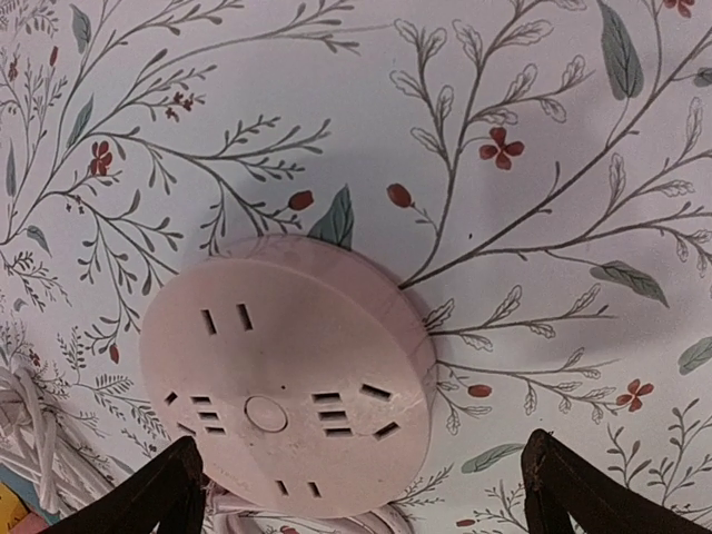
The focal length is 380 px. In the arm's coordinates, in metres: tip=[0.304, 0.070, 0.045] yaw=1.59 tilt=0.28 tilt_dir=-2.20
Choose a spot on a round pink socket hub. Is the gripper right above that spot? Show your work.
Round pink socket hub: pixel (287, 356)
Spot straight below the gripper: (368, 439)
Offset right in the picture ≈ -0.022 m
Offset up in the picture ≈ 0.026 m
Picture right, in the arm's axes = (cos(yaw), sin(yaw)) = (cos(1.59), sin(1.59)) = (-0.019, 1.000)
Picture up, in the arm's axes = (-sin(yaw), cos(yaw)) = (-1.000, -0.019)
Move = offset right × picture right + offset up × picture up = -0.022 × (-0.019, 1.000) + 0.026 × (-1.000, -0.019) = (-0.026, -0.022) m
Target = tip + move = (0.304, 0.070) + (-0.026, -0.022) = (0.278, 0.048) m
Distance to move = √((-0.026)² + (-0.022)²) = 0.034 m
Lined up (within 0.02 m)? 0.034 ≥ 0.02, so no
